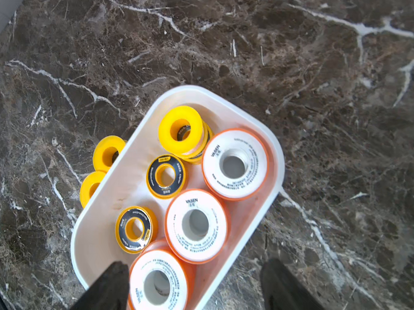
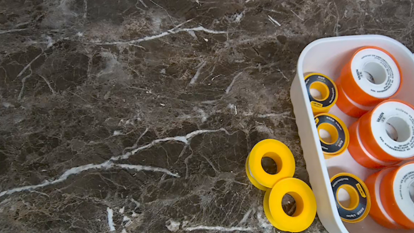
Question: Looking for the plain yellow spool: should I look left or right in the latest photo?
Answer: right

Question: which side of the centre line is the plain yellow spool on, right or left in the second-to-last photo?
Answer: left

